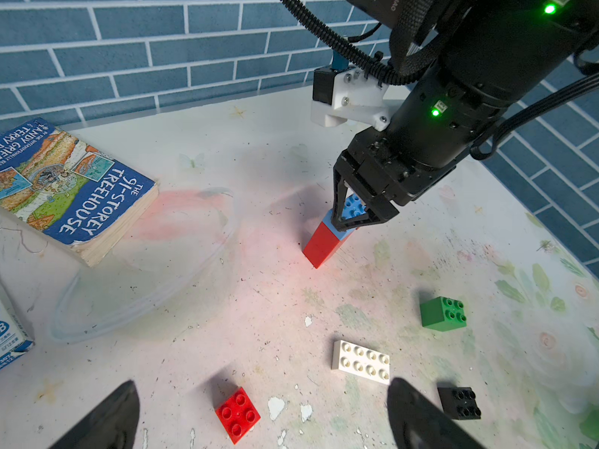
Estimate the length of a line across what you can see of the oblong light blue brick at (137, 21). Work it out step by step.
Actual span ≈ 11.3 cm
Edge pixels: (98, 23), (183, 20)
Span in pixels = √((183 − 98)² + (23 − 20)²) = 85 px
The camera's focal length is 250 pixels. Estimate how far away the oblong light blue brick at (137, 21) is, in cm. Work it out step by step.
Distance = focal length × actual span ÷ span in pixels = 250 × 11.3 ÷ 85 = 33.2 cm
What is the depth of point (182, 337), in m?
0.292
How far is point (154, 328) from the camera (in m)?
0.291
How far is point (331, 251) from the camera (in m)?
0.322
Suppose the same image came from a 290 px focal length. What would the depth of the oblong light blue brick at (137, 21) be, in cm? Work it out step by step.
Distance = focal length × actual span ÷ span in pixels = 290 × 11.3 ÷ 85 = 38.6 cm
